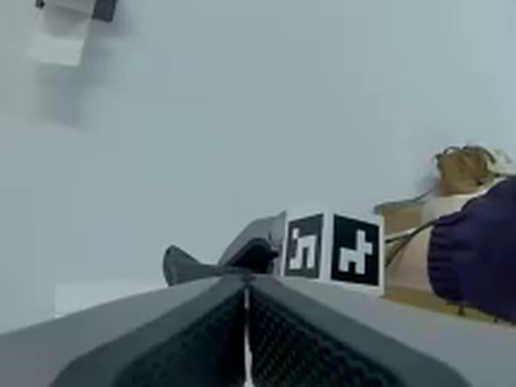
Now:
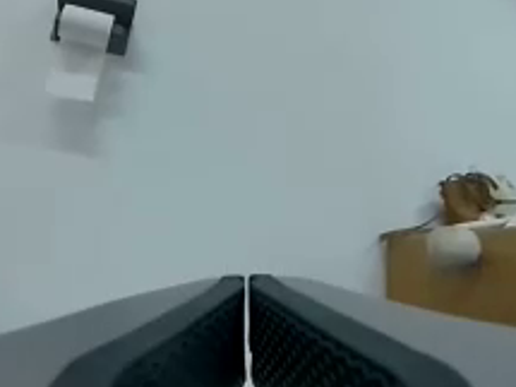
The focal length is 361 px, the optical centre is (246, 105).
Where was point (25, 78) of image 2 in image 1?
[9, 47]
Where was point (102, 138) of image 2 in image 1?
[87, 107]
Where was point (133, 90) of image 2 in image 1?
[120, 57]
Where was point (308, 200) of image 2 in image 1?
[301, 172]
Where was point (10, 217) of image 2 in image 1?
out of view
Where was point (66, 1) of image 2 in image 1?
out of view
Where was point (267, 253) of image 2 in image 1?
hidden
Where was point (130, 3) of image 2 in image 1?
out of view
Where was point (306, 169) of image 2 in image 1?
[299, 140]
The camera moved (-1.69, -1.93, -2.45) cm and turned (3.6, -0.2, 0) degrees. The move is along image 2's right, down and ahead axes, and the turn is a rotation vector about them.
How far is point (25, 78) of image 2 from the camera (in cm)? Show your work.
Match in image 1: (9, 47)
Lens distortion: too large to triangulate
Depth by eye ≈ 68.2 cm
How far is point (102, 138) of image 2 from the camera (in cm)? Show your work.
Match in image 1: (87, 107)
Lens distortion: too large to triangulate
Depth by eye ≈ 71.1 cm
